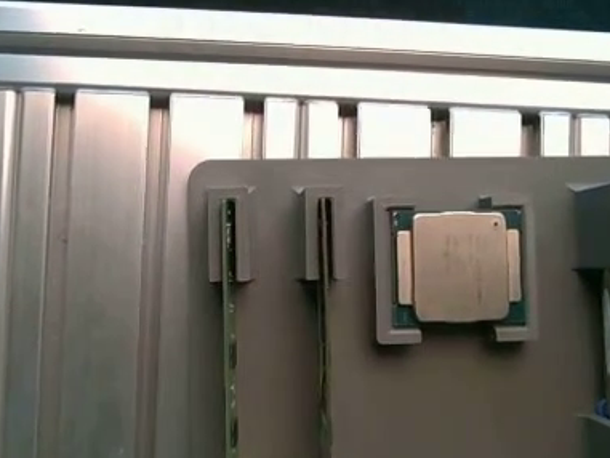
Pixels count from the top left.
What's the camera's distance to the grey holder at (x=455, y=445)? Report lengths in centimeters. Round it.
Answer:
26 centimeters.
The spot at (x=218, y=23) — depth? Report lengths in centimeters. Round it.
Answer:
27 centimeters.
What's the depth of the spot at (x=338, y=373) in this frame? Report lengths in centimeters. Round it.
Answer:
25 centimeters.
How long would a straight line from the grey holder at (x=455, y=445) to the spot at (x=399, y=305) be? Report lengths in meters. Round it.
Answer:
0.06 meters.
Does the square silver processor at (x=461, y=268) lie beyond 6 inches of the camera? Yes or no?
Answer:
Yes.
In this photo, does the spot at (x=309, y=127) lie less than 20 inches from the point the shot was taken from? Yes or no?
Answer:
Yes.
